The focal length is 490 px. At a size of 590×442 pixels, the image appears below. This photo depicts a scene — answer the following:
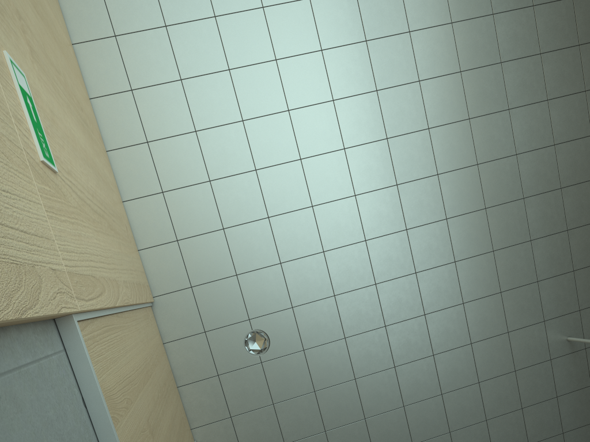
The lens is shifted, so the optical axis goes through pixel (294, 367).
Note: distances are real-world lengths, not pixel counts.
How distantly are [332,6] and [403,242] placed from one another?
1633 mm

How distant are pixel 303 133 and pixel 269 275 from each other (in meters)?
1.00

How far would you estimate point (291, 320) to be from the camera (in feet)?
11.6

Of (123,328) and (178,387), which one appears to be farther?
(178,387)

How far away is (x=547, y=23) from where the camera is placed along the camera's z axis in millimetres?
3556

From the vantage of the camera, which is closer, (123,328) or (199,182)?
(123,328)

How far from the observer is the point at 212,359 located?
348 cm

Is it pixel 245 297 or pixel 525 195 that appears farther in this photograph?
pixel 525 195

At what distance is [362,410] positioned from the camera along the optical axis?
374cm

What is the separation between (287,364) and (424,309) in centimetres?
112

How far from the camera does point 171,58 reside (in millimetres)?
3152

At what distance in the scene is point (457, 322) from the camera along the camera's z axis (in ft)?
12.4

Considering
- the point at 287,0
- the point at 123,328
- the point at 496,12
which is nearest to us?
the point at 123,328

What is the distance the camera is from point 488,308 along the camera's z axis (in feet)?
12.5

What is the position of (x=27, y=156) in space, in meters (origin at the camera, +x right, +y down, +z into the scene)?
(-0.71, -0.56, 1.31)

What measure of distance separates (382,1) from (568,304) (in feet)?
8.58

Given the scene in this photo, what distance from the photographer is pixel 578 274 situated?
389 centimetres

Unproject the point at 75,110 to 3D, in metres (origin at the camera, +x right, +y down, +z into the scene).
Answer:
(-1.06, -1.24, 2.37)

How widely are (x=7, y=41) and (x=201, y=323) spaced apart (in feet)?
6.87

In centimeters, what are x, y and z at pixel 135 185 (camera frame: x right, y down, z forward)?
(-105, -120, 322)

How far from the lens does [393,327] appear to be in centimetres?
368

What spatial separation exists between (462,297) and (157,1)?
113 inches

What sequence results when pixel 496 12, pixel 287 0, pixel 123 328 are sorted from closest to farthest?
pixel 123 328
pixel 287 0
pixel 496 12
